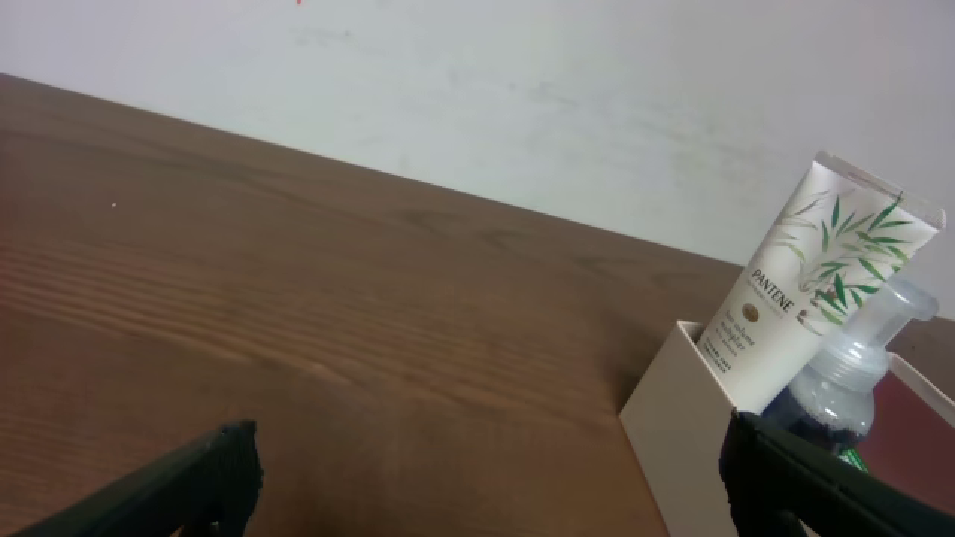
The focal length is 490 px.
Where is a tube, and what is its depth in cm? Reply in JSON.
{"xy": [851, 230], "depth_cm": 22.1}
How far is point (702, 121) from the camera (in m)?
0.562
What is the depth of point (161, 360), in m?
0.289
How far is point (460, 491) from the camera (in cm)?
27.0
